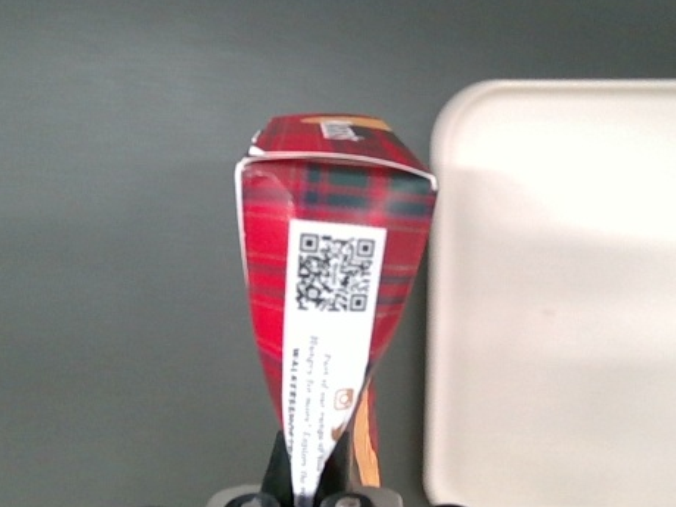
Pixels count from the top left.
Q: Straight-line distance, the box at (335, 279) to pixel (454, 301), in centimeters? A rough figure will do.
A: About 22 centimeters apart.
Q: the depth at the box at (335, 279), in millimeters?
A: I'd say 128 millimeters.
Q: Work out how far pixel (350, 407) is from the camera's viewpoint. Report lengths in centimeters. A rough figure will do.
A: Pixel (350, 407) sits about 13 centimeters away.
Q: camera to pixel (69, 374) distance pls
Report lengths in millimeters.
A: Roughly 360 millimeters.
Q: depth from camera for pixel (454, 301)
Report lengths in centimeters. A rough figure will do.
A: Maybe 33 centimeters.
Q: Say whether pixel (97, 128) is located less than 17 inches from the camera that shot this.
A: yep
